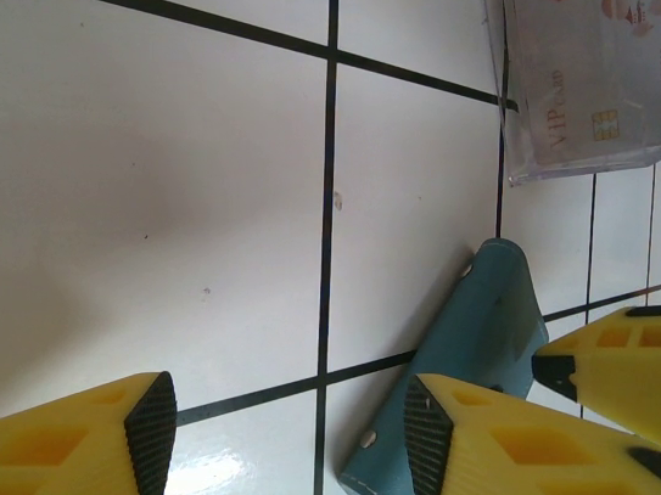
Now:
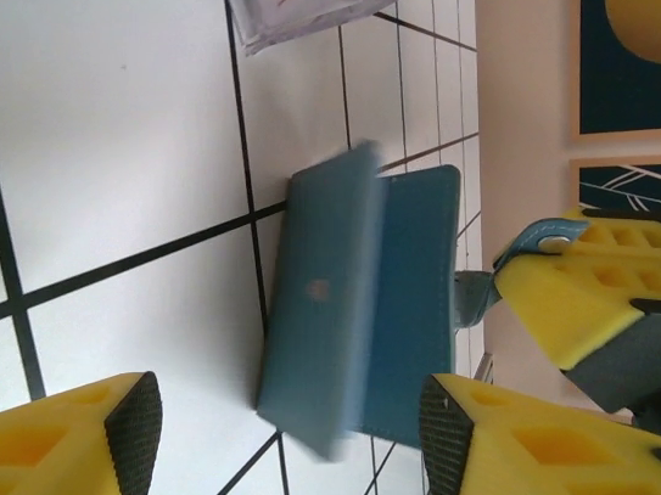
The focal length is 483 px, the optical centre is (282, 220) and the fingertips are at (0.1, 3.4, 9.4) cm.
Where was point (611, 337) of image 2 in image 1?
out of view
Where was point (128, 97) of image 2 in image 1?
[418, 222]
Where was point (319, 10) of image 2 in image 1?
[592, 155]
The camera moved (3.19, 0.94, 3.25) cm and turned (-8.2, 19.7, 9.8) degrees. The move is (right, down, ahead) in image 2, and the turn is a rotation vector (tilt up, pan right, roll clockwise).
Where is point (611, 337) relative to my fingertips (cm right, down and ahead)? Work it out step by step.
In image 1: out of view, so can't triangulate
Depth ≈ 14.8 cm
Right of the camera = (x − centre x) × depth / focal length = (611 − 282) × 14.8 / 483 = 10.1 cm
Down from the camera = (y − centre y) × depth / focal length = (337 − 220) × 14.8 / 483 = 3.6 cm
Offset = (right, down, depth) − fingertips = (10.1, 3.6, 14.8) − (0.1, 3.4, 9.4) = (10.0, 0.2, 5.4) cm
Would the fingertips close on that exact spot? no
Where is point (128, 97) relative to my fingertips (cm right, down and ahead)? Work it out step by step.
In image 1: (418, 222)
Lens distortion: small
Without the rotation = (418, 222) rotated by (8.2, -19.7, -9.8) degrees = (242, 145)
Shift in x = 242 − 128 = 114 px
Pixels from centre = 242 − 282 = -40 px
Depth = (focal length × move right − pixels from centre × move ahead) / shift = (483 × 3.19 − (-40) × 3.25) / 114 = (1540.77 − (-130)) / 114 = 1670.77 / 114 = 14.7 cm
Right of the camera = (x − centre x) × depth / focal length = (128 − 282) × 14.7 / 483 = -4.7 cm
Down from the camera = (y − centre y) × depth / focal length = (97 − 220) × 14.7 / 483 = -3.7 cm
Offset = (right, down, depth) − fingertips = (-4.7, -3.7, 14.7) − (0.1, 3.4, 9.4) = (-4.8, -7.1, 5.3) cm
Would the fingertips close on that exact spot? no
